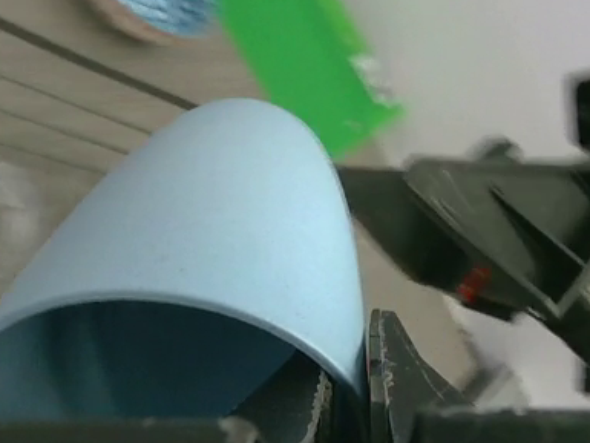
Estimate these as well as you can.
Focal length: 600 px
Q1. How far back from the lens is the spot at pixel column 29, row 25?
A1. 49.3 cm

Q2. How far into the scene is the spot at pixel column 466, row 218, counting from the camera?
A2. 23.2 cm

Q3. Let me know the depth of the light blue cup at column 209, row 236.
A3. 10.1 cm

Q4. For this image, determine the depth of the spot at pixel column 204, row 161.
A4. 12.4 cm

